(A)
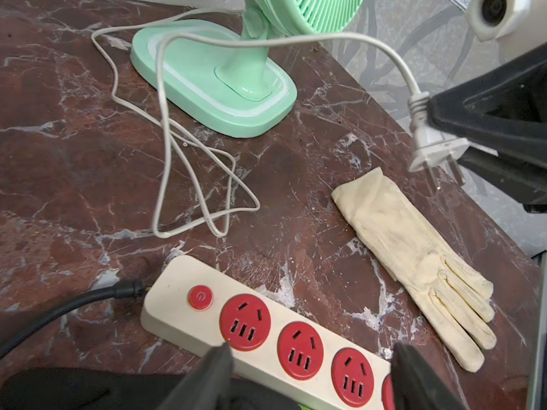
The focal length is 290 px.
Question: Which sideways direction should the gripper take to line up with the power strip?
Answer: left

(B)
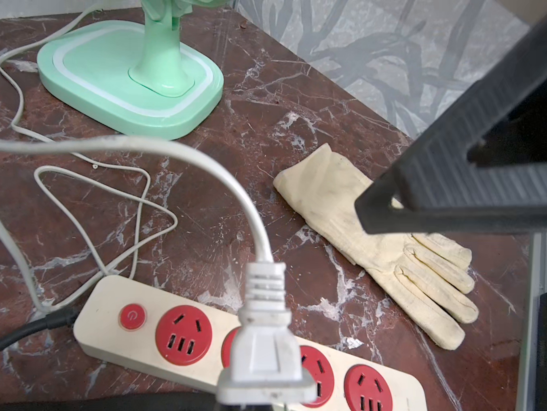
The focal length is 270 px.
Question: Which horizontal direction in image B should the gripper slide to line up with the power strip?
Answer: left

